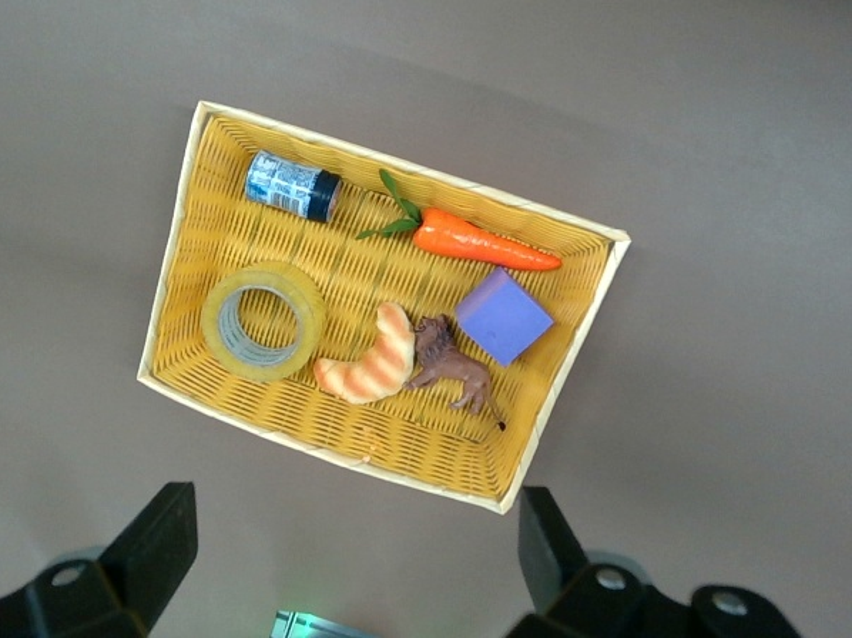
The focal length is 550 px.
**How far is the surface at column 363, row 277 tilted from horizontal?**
1 degree

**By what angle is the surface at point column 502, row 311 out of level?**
2 degrees

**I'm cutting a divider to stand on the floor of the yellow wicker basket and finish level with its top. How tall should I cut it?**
6.5 cm

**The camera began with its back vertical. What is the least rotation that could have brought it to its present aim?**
76 degrees

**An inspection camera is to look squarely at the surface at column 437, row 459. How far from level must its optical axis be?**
28 degrees

